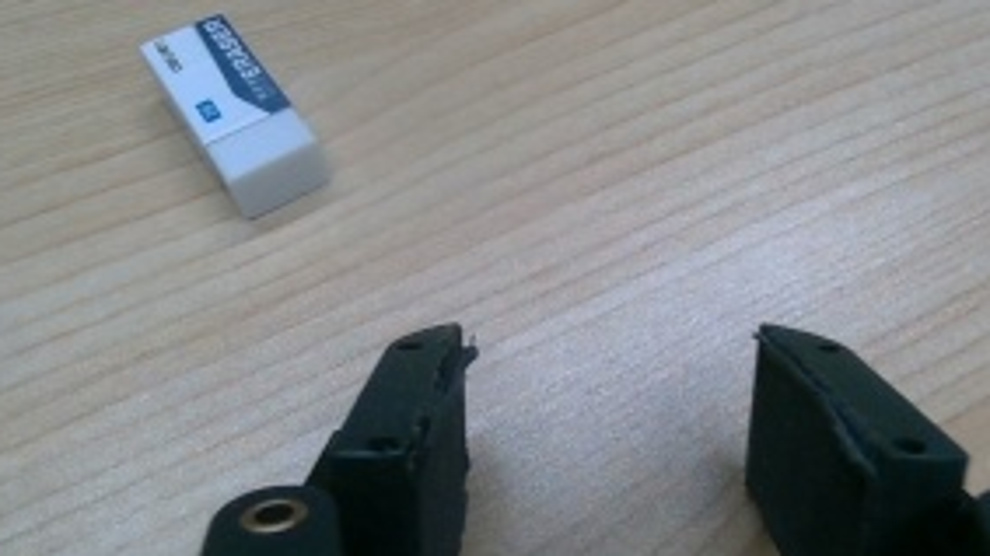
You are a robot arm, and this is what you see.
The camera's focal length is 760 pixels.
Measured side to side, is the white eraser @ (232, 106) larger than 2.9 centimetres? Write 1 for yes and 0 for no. 0
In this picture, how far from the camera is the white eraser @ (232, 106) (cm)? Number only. 13.4
